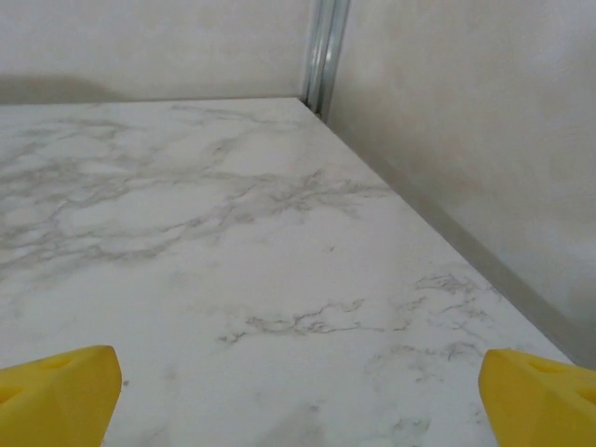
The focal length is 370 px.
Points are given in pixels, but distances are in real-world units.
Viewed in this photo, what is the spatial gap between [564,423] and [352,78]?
0.45m

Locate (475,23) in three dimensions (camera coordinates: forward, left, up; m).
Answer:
(0.310, -0.152, 0.173)

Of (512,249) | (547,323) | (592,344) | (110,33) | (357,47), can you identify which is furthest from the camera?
(357,47)

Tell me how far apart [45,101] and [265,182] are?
10.89 inches

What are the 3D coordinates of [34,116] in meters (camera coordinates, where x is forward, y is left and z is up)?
(0.368, 0.266, 0.111)

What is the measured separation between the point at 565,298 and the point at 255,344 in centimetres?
24.4

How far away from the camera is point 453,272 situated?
0.28m

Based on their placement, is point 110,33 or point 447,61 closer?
point 447,61

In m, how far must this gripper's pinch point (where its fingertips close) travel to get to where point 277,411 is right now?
0.10

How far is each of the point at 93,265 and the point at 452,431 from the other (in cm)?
22.9

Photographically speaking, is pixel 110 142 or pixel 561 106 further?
pixel 110 142

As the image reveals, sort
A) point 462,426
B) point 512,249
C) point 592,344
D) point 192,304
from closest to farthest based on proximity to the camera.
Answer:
point 462,426, point 192,304, point 592,344, point 512,249

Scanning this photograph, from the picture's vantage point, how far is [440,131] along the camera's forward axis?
0.36m

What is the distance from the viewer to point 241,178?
0.34m

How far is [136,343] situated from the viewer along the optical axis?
19.7 cm

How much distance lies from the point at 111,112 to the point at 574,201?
44.4cm

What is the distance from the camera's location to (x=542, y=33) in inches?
10.52

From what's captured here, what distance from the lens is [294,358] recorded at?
204 millimetres

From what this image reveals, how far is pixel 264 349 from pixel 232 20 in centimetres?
38.7

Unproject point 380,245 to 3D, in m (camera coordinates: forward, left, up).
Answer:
(0.292, -0.066, -0.015)

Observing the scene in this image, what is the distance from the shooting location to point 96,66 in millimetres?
401

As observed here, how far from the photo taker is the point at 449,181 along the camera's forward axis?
1.205ft

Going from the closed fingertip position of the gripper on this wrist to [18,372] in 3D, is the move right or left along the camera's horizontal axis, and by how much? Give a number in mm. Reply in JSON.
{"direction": "left", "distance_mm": 58}

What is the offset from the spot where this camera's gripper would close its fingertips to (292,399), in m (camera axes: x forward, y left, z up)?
(0.093, 0.003, -0.052)

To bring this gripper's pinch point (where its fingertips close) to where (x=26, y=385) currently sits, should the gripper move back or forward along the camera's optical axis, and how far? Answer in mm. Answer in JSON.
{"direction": "back", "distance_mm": 23}

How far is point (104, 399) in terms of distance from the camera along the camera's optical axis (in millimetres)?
88

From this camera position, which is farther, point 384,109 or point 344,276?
point 384,109
